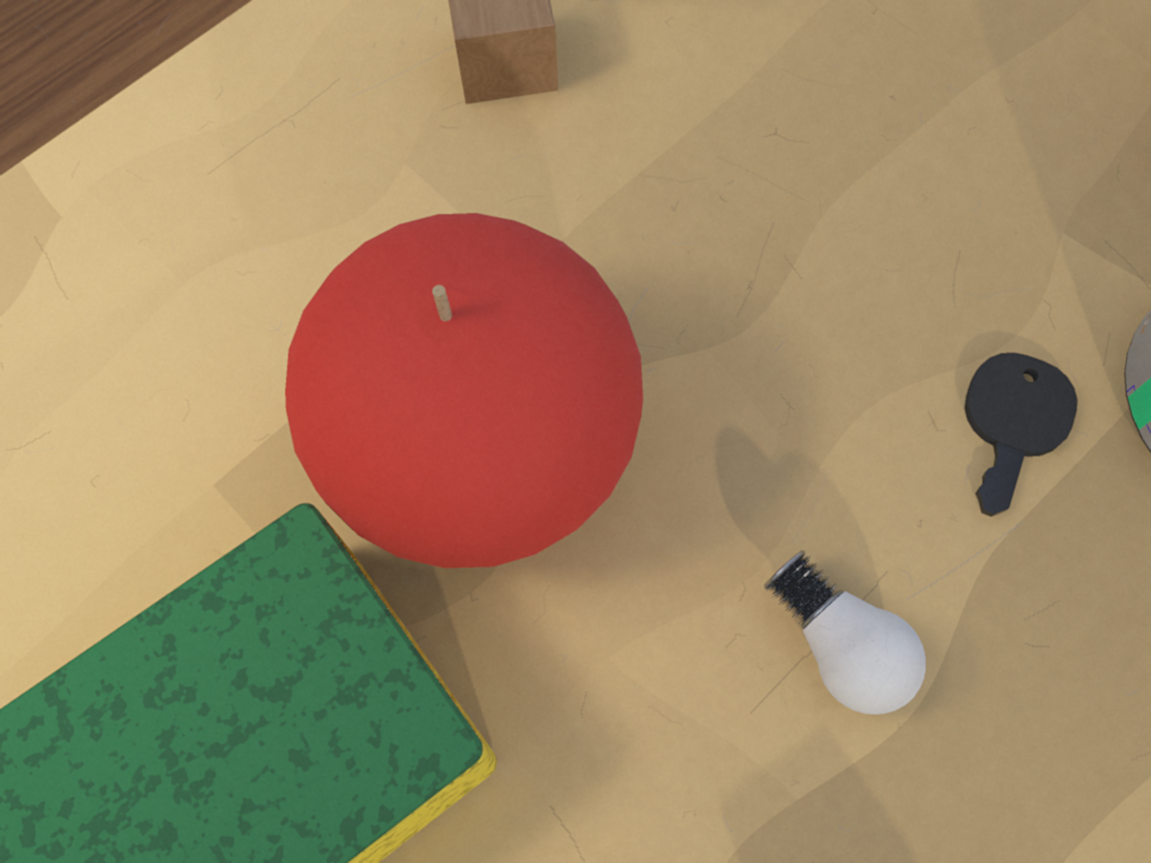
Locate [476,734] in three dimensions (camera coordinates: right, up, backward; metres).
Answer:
(-0.021, -0.063, -0.221)

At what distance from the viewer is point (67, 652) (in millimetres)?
269

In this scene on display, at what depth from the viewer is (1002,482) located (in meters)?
0.277

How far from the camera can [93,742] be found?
22.1 cm

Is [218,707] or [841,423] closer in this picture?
[218,707]

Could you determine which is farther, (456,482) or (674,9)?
(674,9)

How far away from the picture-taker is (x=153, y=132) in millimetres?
327

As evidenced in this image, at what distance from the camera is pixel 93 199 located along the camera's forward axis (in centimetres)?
31.9

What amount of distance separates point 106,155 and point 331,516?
13.9 cm

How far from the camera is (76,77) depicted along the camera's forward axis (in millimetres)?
1133

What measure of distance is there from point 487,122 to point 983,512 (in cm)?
18.3

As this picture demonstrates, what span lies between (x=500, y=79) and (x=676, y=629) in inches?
6.74

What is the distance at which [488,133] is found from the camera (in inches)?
12.79

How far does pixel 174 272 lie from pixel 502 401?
5.71 inches

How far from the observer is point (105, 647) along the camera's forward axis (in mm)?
228

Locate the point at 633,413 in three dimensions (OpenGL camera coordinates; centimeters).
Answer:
(1.3, 0.4, -23.8)

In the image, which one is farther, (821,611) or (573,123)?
(573,123)

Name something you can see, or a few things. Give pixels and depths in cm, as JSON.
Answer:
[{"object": "key", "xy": [1017, 419], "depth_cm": 28.3}, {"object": "bulb", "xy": [852, 641], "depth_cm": 24.4}]
